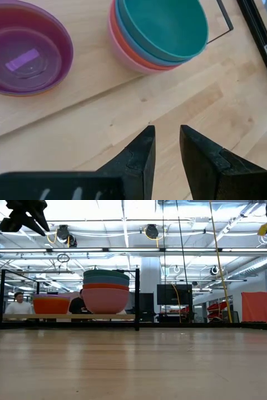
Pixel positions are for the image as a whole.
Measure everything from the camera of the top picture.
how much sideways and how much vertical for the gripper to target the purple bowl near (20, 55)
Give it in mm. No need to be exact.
189 mm to the left, 32 mm up
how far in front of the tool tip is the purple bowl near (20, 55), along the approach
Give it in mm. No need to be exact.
roughly 151 mm
